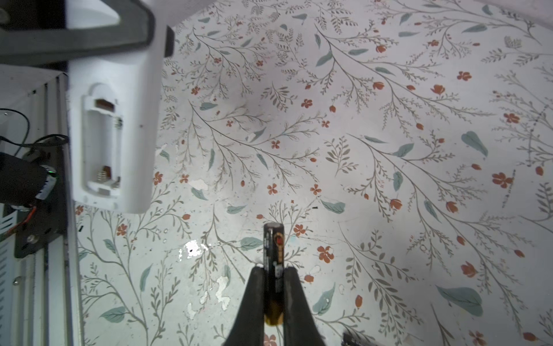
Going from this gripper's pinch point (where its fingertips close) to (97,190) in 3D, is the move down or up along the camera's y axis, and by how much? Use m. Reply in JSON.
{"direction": "up", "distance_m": 0.036}

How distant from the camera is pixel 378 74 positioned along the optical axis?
0.29 m

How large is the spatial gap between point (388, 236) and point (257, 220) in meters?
0.14

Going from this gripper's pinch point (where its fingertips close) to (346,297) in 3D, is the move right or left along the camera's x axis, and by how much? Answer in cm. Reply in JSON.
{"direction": "right", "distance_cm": 7.1}

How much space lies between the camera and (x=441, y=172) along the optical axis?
219 mm

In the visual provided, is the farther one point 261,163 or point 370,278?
point 261,163

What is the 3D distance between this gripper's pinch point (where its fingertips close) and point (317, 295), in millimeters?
129

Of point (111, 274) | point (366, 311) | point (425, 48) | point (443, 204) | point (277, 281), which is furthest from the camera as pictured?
point (425, 48)

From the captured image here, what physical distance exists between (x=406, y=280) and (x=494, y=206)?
0.12 metres

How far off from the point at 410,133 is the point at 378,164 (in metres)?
0.06

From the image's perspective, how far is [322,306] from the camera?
0.19 metres

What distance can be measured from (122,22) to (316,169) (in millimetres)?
211

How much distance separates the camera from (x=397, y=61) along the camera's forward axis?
29.3cm

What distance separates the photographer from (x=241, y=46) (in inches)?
14.95

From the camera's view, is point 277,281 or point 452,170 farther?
point 452,170

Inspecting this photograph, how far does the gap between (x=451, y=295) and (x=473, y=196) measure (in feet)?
0.32

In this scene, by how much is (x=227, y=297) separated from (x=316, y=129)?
0.22m

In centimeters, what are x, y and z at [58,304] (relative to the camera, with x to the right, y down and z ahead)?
(-26.9, 15.9, 24.0)

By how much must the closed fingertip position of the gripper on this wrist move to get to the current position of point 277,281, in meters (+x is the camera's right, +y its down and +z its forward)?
(0.002, -0.001, -0.005)

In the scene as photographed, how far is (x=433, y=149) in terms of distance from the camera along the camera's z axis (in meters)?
0.23

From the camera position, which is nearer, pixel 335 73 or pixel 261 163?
pixel 261 163

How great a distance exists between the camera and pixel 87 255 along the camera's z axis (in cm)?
25.9

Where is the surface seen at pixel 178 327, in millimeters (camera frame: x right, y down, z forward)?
(-102, 159, 205)

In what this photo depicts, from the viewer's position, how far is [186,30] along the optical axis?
0.45 metres

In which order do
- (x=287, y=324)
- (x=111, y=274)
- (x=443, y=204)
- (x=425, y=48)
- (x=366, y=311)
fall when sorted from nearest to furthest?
(x=287, y=324), (x=366, y=311), (x=443, y=204), (x=111, y=274), (x=425, y=48)

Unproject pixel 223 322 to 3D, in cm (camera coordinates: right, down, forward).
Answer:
(-5.3, 14.9, 19.9)

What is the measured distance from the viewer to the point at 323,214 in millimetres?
224
